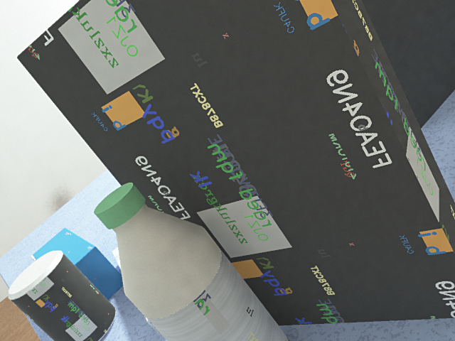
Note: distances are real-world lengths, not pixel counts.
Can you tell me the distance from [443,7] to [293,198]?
0.379 m

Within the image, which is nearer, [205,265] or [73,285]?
[205,265]

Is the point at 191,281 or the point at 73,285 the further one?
the point at 73,285

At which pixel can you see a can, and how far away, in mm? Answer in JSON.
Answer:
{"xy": [62, 300], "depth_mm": 471}

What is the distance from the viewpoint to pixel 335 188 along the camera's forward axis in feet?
0.818

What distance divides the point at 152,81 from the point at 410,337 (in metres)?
0.239

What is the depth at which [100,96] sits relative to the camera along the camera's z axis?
0.910 ft

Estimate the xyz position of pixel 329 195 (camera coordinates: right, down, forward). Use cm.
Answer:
(6.2, 1.5, 25.4)

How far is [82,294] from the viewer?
48.9cm

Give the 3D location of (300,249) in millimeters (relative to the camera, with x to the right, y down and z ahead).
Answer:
(51, 55, 291)

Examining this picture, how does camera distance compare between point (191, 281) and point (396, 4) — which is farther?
point (396, 4)

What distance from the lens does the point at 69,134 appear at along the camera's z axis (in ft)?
10.723

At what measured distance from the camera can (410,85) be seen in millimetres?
473

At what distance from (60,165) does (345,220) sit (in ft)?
10.860

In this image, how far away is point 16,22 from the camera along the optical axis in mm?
3028

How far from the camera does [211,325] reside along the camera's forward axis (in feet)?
0.873

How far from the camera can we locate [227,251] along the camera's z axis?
32.4cm

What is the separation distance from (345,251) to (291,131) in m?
0.095
